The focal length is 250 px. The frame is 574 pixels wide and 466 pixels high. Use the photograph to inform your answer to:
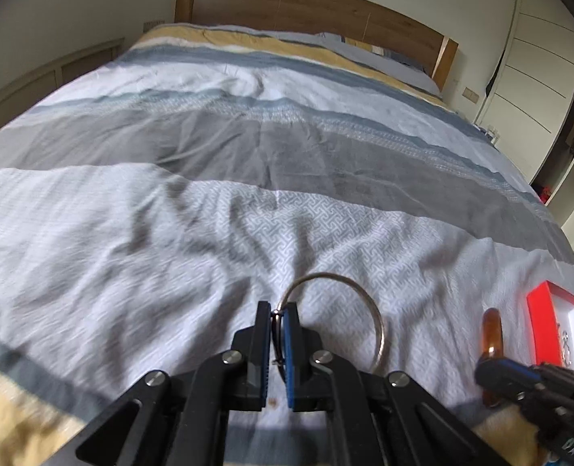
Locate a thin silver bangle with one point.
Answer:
(378, 323)

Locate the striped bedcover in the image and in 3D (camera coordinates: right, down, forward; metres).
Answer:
(159, 234), at (-0.085, 0.000, 0.152)

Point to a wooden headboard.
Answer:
(321, 7)

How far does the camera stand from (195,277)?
0.456ft

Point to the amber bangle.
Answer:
(491, 330)

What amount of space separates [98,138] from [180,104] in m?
0.141

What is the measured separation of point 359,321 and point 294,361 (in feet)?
0.274

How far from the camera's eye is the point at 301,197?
210 mm

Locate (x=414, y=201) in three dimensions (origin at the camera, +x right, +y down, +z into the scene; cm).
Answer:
(14.2, -3.6, 24.9)

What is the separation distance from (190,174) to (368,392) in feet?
0.672

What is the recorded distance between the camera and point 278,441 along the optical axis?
90 millimetres

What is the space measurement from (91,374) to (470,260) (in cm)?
32.9

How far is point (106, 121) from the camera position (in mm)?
254

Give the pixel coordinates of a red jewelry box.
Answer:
[540, 306]

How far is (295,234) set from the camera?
180mm

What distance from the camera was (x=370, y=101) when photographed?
0.541 metres

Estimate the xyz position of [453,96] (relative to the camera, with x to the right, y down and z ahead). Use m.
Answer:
(1.285, -1.062, 1.375)

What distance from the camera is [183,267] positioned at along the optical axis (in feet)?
0.463

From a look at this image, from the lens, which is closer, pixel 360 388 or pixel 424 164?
pixel 360 388

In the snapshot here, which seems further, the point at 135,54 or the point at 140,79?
the point at 135,54

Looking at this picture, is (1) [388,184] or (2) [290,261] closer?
(2) [290,261]

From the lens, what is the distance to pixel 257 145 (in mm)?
255
